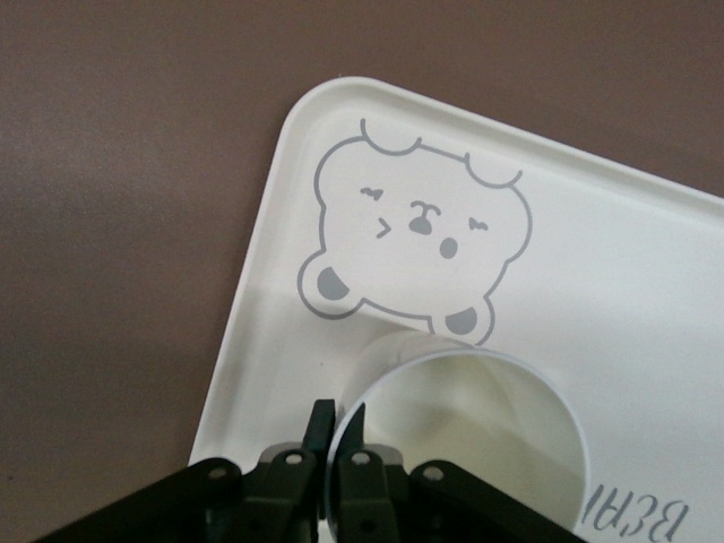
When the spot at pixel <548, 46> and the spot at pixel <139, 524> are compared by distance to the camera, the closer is the spot at pixel <139, 524>.
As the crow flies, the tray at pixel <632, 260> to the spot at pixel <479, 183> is 86 mm.
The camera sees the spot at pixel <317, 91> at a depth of 181 mm.
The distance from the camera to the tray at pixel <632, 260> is 211 mm.
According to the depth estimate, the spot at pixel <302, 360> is 197 mm from the camera.
